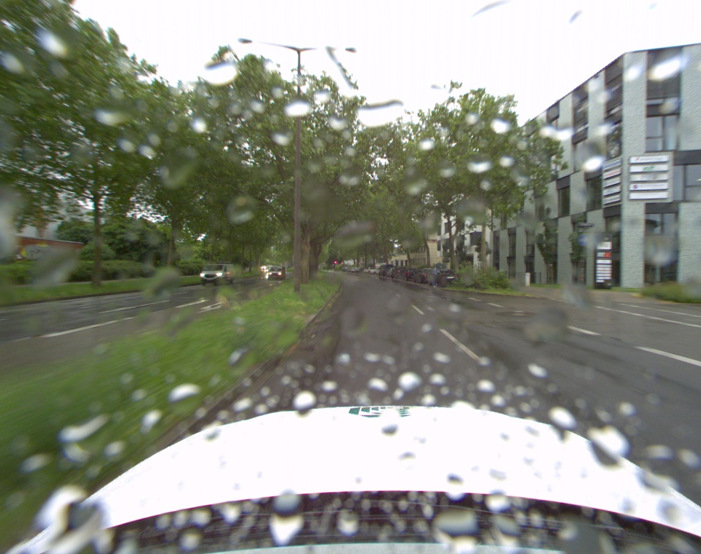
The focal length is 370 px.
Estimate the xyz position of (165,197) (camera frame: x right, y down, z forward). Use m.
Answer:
(-14.53, -6.22, 30.17)

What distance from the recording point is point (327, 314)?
1200 cm

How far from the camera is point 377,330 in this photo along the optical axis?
900cm

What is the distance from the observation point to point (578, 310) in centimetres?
1234

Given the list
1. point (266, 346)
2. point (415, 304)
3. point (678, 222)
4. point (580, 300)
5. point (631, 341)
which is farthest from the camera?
point (678, 222)

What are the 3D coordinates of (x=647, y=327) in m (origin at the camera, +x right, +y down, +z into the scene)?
(7.59, 1.28, 8.99)

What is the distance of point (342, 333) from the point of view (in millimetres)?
8888

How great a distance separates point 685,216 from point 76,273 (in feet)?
159

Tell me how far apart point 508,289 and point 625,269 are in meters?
12.5

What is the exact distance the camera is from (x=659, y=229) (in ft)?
86.3

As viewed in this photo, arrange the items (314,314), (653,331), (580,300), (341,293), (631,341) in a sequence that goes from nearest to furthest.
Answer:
(631,341) → (653,331) → (314,314) → (580,300) → (341,293)

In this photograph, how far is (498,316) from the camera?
11.3m

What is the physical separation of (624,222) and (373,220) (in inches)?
1280

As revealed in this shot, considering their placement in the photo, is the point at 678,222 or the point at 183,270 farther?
the point at 183,270

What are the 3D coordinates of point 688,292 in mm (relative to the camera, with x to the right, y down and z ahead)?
(15697, 716, 16164)

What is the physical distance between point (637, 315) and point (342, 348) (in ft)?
33.0

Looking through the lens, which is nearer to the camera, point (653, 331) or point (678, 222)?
point (653, 331)

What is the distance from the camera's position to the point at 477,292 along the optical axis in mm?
21075

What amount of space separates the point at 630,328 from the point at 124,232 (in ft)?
170

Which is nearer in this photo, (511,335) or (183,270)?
(511,335)

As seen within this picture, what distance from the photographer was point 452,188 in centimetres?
2832

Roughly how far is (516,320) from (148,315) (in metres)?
11.4

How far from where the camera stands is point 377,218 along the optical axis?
5726 cm
